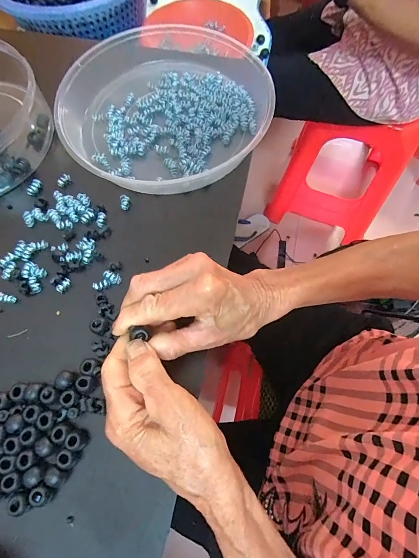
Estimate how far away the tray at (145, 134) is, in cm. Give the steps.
Edge pixels: (53, 109), (274, 109)
Real size ≈ 25.4 cm
Size in the image = 274 - 53 = 221 px
Focal length ≈ 310 px
Depth = focal length · real size / size in the image = 310 · 25.4 / 221 = 35.6 cm
